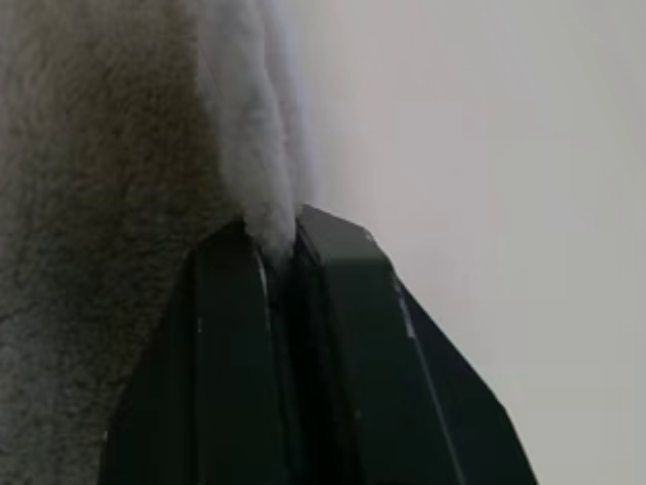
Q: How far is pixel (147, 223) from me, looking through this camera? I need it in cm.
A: 9.4
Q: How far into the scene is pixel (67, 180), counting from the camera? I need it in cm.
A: 8.9
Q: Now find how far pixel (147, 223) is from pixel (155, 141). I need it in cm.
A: 1.0
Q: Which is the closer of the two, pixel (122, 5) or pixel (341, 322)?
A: pixel (341, 322)
